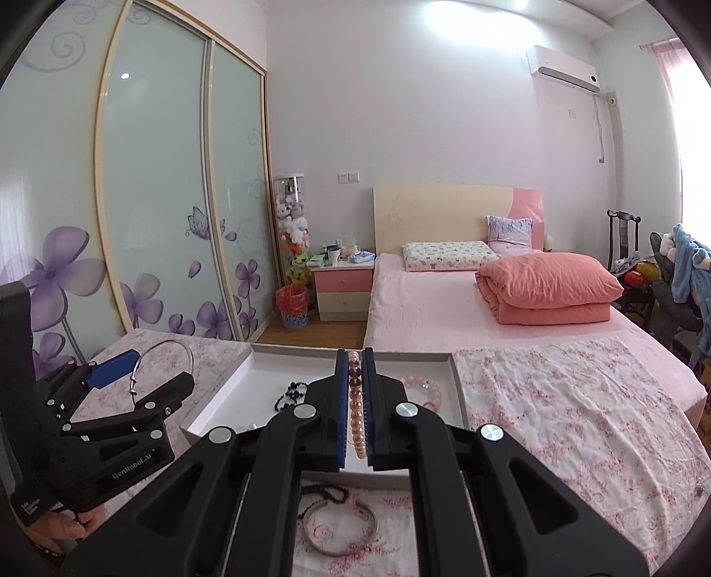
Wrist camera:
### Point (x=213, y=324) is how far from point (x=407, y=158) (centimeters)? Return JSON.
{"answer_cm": 187.7}

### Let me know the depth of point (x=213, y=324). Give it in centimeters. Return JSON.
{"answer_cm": 149.6}

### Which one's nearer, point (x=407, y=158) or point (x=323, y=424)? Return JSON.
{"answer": "point (x=323, y=424)"}

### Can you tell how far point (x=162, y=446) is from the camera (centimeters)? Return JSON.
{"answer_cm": 9.6}

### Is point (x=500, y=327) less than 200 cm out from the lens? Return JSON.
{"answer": true}

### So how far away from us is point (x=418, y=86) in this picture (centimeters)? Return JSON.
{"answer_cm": 178.1}

